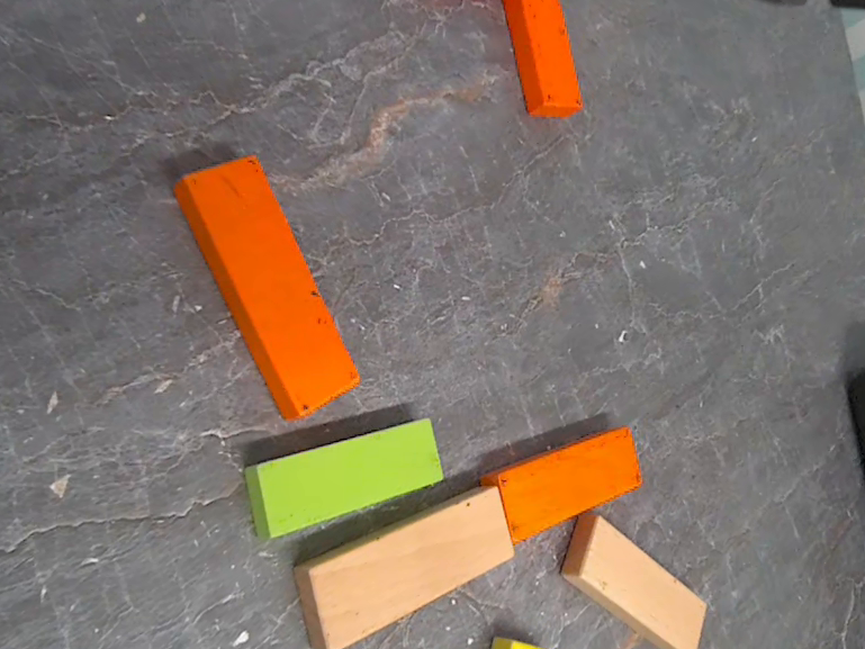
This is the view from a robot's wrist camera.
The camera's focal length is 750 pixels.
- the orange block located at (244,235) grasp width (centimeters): 3.1
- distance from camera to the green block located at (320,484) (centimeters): 27.4
